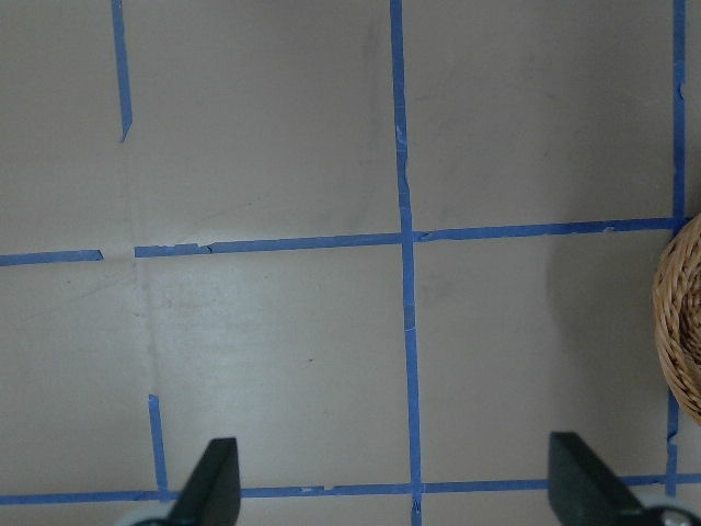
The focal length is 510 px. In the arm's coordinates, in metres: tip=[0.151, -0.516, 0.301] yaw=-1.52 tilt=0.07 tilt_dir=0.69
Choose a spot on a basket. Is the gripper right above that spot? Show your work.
Basket: at (677, 278)
Going straight down, the gripper lands at: (381, 309)
Error right in the image ≈ 0.217 m
Error up in the image ≈ 0.030 m
Image right, in the arm's axes = (cos(yaw), sin(yaw)) = (cos(-1.52), sin(-1.52)) = (0.051, -0.999)
Image up, in the arm's axes = (-sin(yaw), cos(yaw)) = (0.999, 0.051)
Move = error right × image right + error up × image up = 0.217 × (0.051, -0.999) + 0.030 × (0.999, 0.051) = (0.041, -0.215) m
New position = tip + move = (0.151, -0.516) + (0.041, -0.215) = (0.192, -0.731) m
Distance to move = √(0.041² + (-0.215)²) = 0.219 m
Lined up (within 0.02 m)? 0.219 ≥ 0.02, so no
